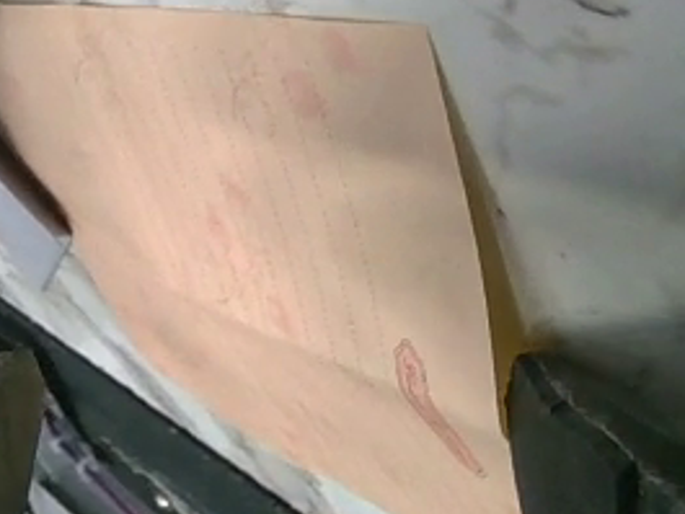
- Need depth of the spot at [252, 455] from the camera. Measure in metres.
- Approximately 0.323 metres
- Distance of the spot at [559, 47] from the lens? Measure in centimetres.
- Approximately 10.9 centimetres
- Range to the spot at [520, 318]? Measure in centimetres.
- Approximately 14.3 centimetres
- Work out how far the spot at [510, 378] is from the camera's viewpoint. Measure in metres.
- Approximately 0.143 metres
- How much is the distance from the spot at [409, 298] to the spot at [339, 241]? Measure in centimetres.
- Approximately 1.6 centimetres
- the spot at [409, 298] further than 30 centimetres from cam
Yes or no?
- No
